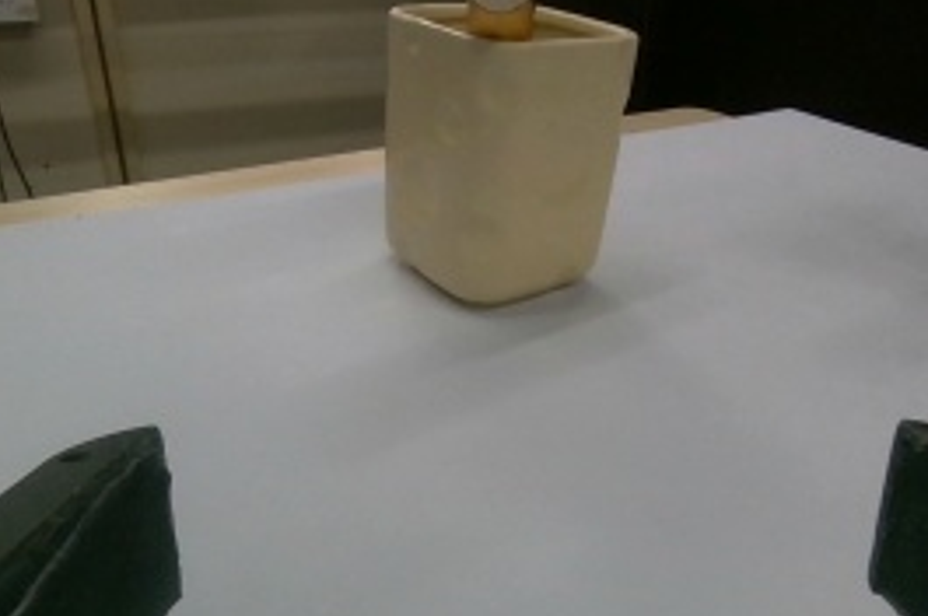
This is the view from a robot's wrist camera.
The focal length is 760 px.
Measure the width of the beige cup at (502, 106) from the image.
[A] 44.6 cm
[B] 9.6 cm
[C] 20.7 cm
[B]
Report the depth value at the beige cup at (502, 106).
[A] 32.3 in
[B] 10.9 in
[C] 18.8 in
[B]
